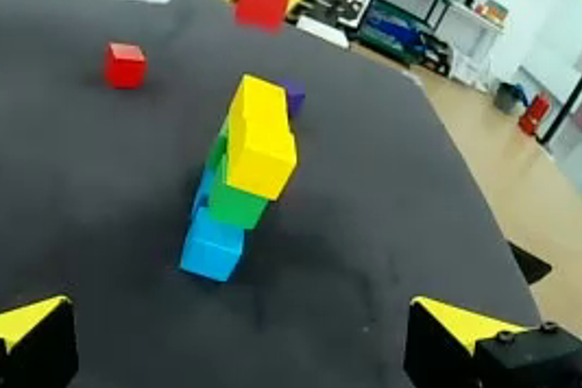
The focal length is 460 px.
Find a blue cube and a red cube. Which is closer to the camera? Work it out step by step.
Blue cube: at (212, 247), depth ≈ 26.1 cm
Red cube: at (125, 66), depth ≈ 40.8 cm
Depths: 26.1 < 40.8
Closer to the camera: blue cube
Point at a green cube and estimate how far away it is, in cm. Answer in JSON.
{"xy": [236, 208], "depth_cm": 26.8}
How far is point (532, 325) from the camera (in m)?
0.350
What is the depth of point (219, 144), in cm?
31.7
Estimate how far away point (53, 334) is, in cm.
8.9
